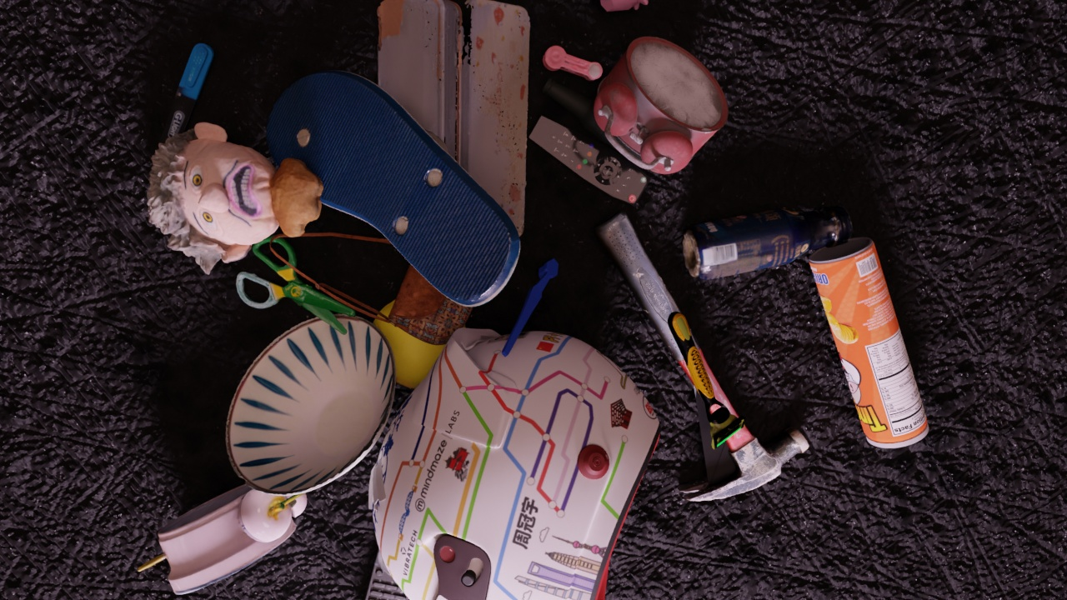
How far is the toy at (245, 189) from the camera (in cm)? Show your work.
Edges: (147, 190), (323, 190)
Physical span across the line of sight ≈ 15.2 cm
Span in the image = 323 − 147 = 176 px
Focal length ≈ 760 px
Depth = focal length × physical span / span in the image = 760 × 15.2 / 176 = 65.6 cm
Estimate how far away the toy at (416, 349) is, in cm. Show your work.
Edges: (373, 321), (466, 321)
Physical span across the line of sight ≈ 9.0 cm
Span in the image = 466 − 373 = 93 px
Depth = focal length × physical span / span in the image = 760 × 9.0 / 93 = 73.5 cm
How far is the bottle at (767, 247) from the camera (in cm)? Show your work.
Edges: (683, 256), (851, 223)
Physical span across the line of sight ≈ 16.9 cm
Span in the image = √((851 − 683)² + (256 − 223)²) = 171 px
Depth = focal length × physical span / span in the image = 760 × 16.9 / 171 = 75.1 cm
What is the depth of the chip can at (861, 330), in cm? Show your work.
Edges: (840, 244), (902, 447)
Physical span across the line of sight ≈ 21.7 cm
Span in the image = √((902 − 840)² + (447 − 244)²) = 212 px
Depth = focal length × physical span / span in the image = 760 × 21.7 / 212 = 77.8 cm
